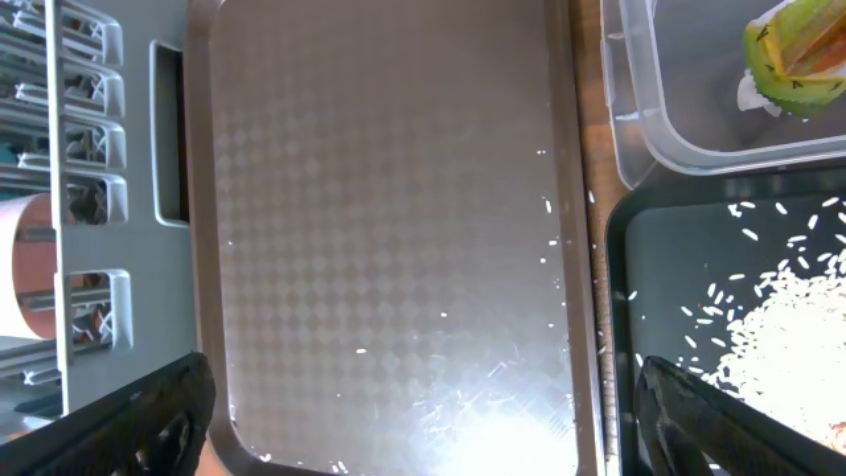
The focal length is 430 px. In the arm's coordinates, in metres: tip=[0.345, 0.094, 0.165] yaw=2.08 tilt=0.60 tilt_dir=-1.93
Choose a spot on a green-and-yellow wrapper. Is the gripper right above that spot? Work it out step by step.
Green-and-yellow wrapper: at (793, 54)
Going straight down, the gripper lands at: (537, 301)
Error right in the picture ≈ 0.110 m
Error up in the picture ≈ 0.113 m
Picture right, in the arm's axes = (cos(yaw), sin(yaw)) = (cos(2.08), sin(2.08)) = (-0.487, 0.873)
Picture up, in the arm's axes = (-sin(yaw), cos(yaw)) = (-0.873, -0.487)
Move = error right · picture right + error up · picture up = 0.110 · (-0.487, 0.873) + 0.113 · (-0.873, -0.487) = (-0.152, 0.041) m
Target = tip + move = (0.345, 0.094) + (-0.152, 0.041) = (0.193, 0.135) m
Length of the move = √((-0.152)² + 0.041²) = 0.157 m
Lined up (within 0.02 m)? 0.157 ≥ 0.02, so no
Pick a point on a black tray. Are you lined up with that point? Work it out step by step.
Black tray: at (661, 279)
Going straight down, the gripper lands at: (537, 301)
Error right in the picture ≈ 0.064 m
Error up in the picture ≈ 0.015 m
Picture right, in the arm's axes = (cos(yaw), sin(yaw)) = (cos(2.08), sin(2.08)) = (-0.487, 0.873)
Picture up, in the arm's axes = (-sin(yaw), cos(yaw)) = (-0.873, -0.487)
Move = error right · picture right + error up · picture up = 0.064 · (-0.487, 0.873) + 0.015 · (-0.873, -0.487) = (-0.044, 0.049) m
Target = tip + move = (0.345, 0.094) + (-0.044, 0.049) = (0.301, 0.143) m
Length of the move = √((-0.044)² + 0.049²) = 0.066 m
Lined up (within 0.02 m)? 0.066 ≥ 0.02, so no
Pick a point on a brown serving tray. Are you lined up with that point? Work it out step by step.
Brown serving tray: at (385, 198)
Going straight down, the gripper lands at: (537, 301)
Error right in the picture ≈ -0.101 m
Error up in the picture ≈ 0.063 m
Picture right, in the arm's axes = (cos(yaw), sin(yaw)) = (cos(2.08), sin(2.08)) = (-0.487, 0.873)
Picture up, in the arm's axes = (-sin(yaw), cos(yaw)) = (-0.873, -0.487)
Move = error right · picture right + error up · picture up = -0.101 · (-0.487, 0.873) + 0.063 · (-0.873, -0.487) = (-0.006, -0.119) m
Target = tip + move = (0.345, 0.094) + (-0.006, -0.119) = (0.339, -0.025) m
Length of the move = √((-0.006)² + (-0.119)²) = 0.119 m
Lined up (within 0.02 m)? 0.119 ≥ 0.02, so no
